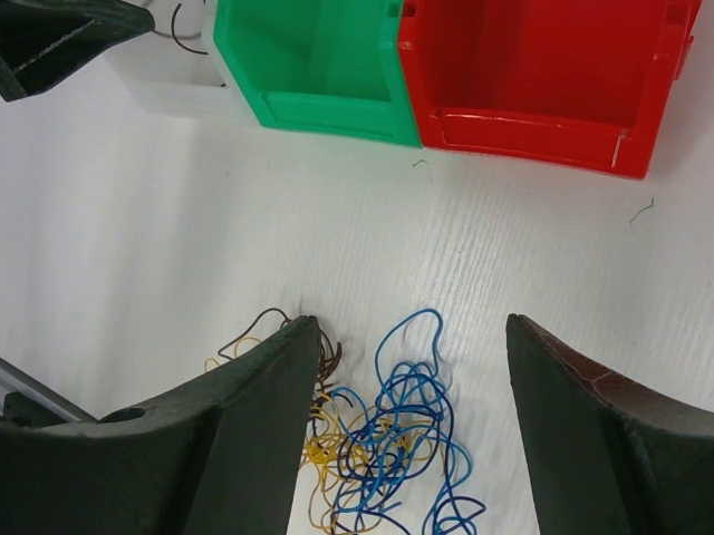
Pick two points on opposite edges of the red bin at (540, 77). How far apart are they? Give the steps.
Actual size ≈ 11.8 cm
Opposite edges: (408, 89), (668, 89)
Apparent size = 668 − 408 = 260 px
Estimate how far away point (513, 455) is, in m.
0.294
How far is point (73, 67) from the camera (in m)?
0.258
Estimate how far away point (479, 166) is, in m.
0.295
